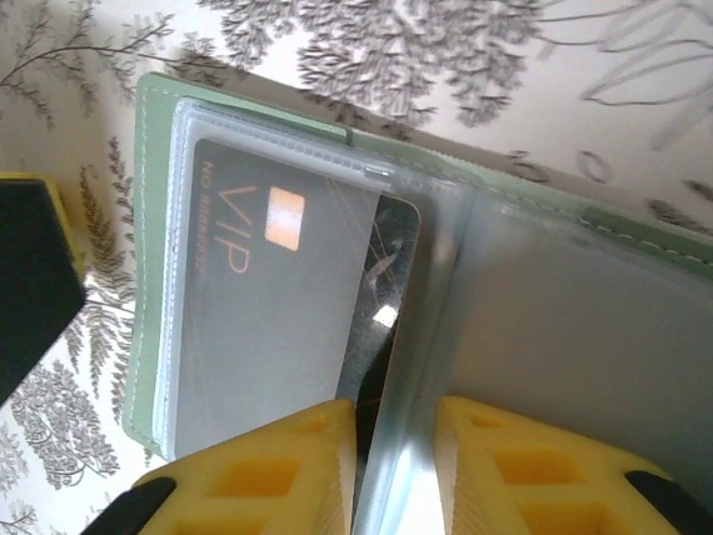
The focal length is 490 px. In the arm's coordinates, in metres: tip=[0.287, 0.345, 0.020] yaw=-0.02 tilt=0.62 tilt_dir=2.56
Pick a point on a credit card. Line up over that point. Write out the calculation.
Credit card: pixel (264, 298)
Where the gripper would land: (407, 412)
Offset right in the picture ≈ -0.036 m
Offset up in the picture ≈ 0.019 m
Picture right, in the arm's axes = (cos(yaw), sin(yaw)) = (cos(-0.02), sin(-0.02)) = (1.000, -0.020)
Picture up, in the arm's axes = (-sin(yaw), cos(yaw)) = (0.020, 1.000)
Move = offset right * picture right + offset up * picture up = -0.036 * (1.000, -0.020) + 0.019 * (0.020, 1.000) = (-0.036, 0.020) m
Target = tip + move = (0.287, 0.345) + (-0.036, 0.020) = (0.251, 0.365) m
Length of the move = sqrt((-0.036)^2 + 0.020^2) = 0.041 m
Lined up already (within 0.02 m)? 0.041 >= 0.02, so no
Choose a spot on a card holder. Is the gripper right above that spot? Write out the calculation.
Card holder: pixel (153, 185)
Where the gripper would land: (407, 412)
Offset right in the picture ≈ -0.077 m
Offset up in the picture ≈ 0.044 m
Picture right, in the arm's axes = (cos(yaw), sin(yaw)) = (cos(-0.02), sin(-0.02)) = (1.000, -0.020)
Picture up, in the arm's axes = (-sin(yaw), cos(yaw)) = (0.020, 1.000)
Move = offset right * picture right + offset up * picture up = -0.077 * (1.000, -0.020) + 0.044 * (0.020, 1.000) = (-0.076, 0.046) m
Target = tip + move = (0.287, 0.345) + (-0.076, 0.046) = (0.211, 0.391) m
Length of the move = sqrt((-0.076)^2 + 0.046^2) = 0.089 m
Lined up (within 0.02 m)? 0.089 >= 0.02, so no
